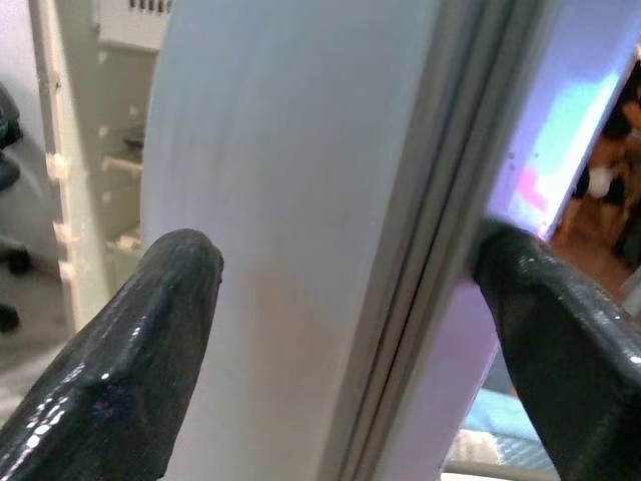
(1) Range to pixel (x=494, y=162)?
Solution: Maybe 8.6 cm.
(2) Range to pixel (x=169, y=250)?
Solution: Maybe 8.6 cm.
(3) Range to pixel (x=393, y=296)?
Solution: Maybe 10.1 cm.
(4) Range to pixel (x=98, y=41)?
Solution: Maybe 67.7 cm.
